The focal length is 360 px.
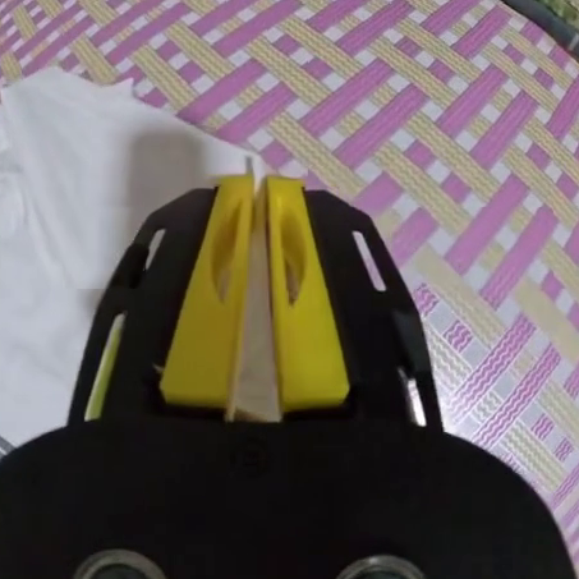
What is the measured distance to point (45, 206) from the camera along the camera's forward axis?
0.192 meters

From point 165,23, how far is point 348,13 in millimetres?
136

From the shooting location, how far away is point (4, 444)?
7.06 inches

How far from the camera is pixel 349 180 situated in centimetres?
19.5

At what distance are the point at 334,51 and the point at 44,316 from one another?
250 millimetres

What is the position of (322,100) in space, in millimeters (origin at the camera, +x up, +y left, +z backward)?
(113, -22, -197)

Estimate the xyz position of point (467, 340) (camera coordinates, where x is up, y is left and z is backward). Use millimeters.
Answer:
(-33, -98, -192)

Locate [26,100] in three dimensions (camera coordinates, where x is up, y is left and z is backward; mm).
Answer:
(125, 197, -194)

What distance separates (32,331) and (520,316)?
28.8cm

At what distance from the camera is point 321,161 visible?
0.643 feet

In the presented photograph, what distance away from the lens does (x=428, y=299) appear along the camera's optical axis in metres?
0.193

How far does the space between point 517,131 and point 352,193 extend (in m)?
0.126

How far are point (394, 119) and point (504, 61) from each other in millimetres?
109

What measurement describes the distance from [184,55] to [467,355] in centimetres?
25.8

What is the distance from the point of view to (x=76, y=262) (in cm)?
19.1

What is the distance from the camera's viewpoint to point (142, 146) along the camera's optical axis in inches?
7.71

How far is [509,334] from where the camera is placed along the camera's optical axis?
0.192 metres

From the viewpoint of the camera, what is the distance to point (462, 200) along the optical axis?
0.195 m
